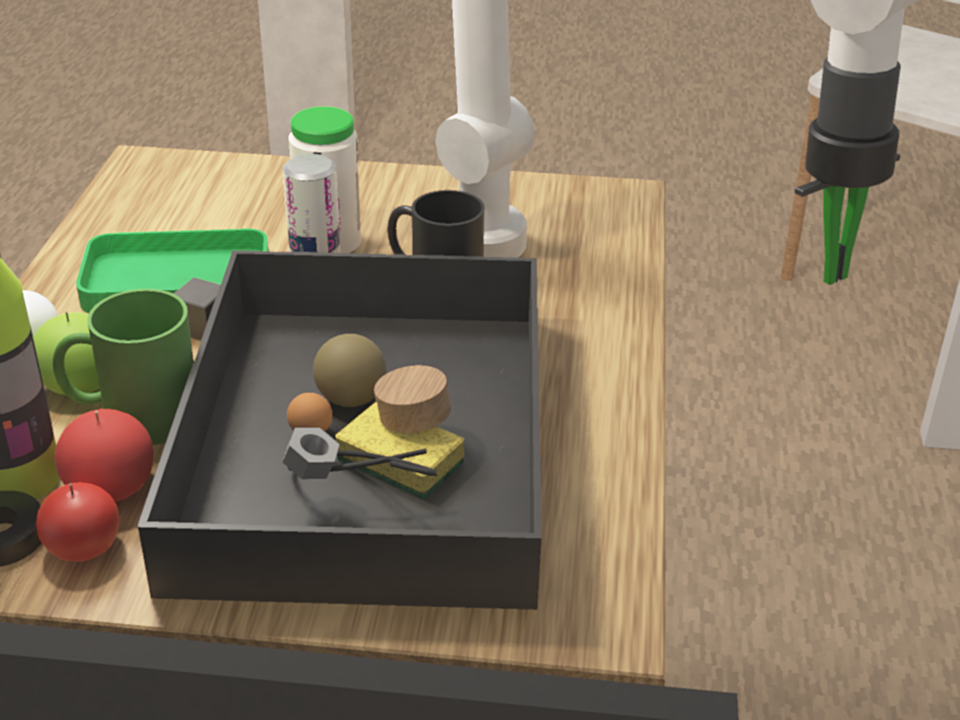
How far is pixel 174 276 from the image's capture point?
1.42 meters

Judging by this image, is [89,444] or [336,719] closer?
[336,719]

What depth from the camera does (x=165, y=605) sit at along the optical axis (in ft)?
3.40

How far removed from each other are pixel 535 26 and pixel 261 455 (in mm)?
3157

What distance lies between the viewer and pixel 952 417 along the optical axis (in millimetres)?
2424

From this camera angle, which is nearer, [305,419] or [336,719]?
[336,719]

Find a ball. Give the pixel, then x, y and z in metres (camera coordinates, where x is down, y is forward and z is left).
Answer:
[309, 412], at (0.046, 1.176, 0.149)

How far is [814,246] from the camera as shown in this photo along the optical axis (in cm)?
305.9

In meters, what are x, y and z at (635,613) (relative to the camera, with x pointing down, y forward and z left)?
(0.195, 1.036, -0.120)

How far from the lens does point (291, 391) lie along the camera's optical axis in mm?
1257

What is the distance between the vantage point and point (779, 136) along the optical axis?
3519 mm

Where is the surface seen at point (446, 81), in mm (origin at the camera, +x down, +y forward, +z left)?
(-782, 3772, 94)

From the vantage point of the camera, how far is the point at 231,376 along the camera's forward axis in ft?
4.18

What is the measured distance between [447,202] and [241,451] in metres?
0.36

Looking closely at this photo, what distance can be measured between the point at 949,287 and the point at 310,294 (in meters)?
1.98

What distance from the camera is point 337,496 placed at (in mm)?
1137

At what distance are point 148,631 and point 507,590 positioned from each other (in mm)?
274

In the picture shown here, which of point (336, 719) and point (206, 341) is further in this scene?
point (206, 341)
